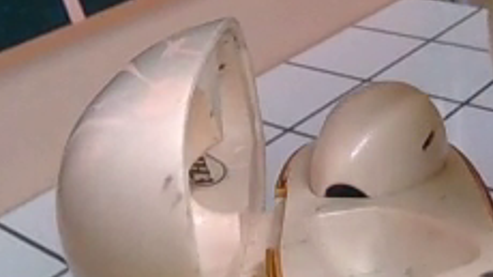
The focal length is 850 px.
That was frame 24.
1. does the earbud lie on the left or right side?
right
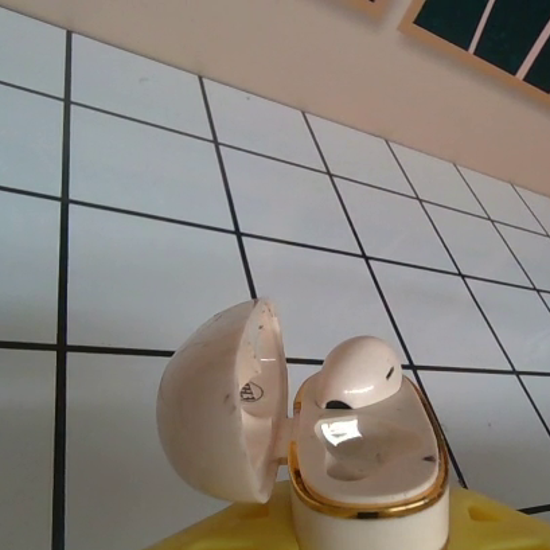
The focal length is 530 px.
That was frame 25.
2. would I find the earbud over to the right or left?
right
